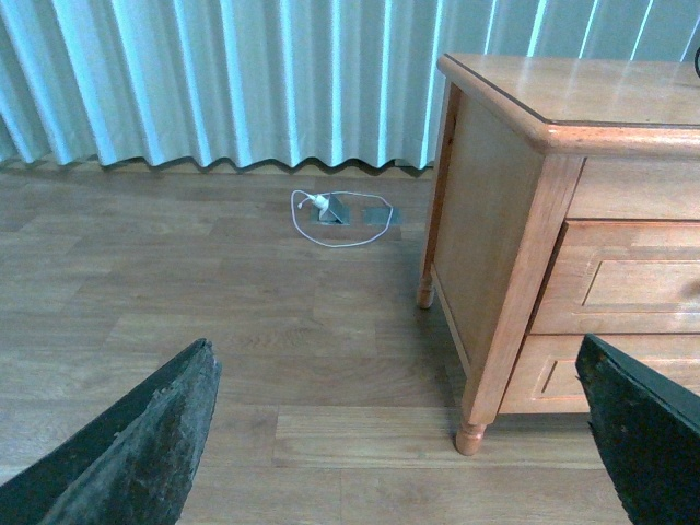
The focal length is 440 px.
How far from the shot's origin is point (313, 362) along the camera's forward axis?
32.48 inches

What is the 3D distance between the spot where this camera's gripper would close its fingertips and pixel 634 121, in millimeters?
386

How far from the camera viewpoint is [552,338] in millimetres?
512

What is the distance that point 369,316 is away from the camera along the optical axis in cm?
93.7

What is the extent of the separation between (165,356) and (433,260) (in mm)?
554

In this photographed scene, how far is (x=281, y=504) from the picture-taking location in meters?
0.600

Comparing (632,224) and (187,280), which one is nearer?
(632,224)

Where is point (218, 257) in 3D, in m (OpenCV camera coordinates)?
(-0.331, -0.027, 1.100)

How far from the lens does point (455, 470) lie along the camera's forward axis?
0.646 meters

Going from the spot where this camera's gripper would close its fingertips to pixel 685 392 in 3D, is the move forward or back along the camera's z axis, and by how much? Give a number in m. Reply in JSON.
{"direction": "back", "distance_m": 0.022}

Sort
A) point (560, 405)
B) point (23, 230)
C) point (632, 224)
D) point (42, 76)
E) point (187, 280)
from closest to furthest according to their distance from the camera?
point (632, 224) < point (560, 405) < point (187, 280) < point (23, 230) < point (42, 76)

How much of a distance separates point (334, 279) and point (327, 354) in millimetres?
246

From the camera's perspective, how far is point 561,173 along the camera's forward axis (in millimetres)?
393

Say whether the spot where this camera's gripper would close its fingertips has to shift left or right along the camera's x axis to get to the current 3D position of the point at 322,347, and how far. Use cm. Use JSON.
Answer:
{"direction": "left", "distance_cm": 6.4}

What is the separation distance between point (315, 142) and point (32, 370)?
3.534 ft

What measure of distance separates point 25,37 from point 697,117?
1652mm

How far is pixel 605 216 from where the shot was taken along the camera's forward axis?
0.422 m

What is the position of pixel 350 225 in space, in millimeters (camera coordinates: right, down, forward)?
(3, -122, 1260)

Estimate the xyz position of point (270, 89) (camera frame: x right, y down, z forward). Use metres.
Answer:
(-0.257, -0.585, 1.419)

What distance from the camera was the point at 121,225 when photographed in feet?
3.970

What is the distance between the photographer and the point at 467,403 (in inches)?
24.08

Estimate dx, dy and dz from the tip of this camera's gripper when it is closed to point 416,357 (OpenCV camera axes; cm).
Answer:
(11.8, 15.3, 74.2)

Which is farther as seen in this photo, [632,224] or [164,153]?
[164,153]

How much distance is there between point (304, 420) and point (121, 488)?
685mm

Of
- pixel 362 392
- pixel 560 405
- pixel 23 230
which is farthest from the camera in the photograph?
pixel 23 230

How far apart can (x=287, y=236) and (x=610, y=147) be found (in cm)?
91.4
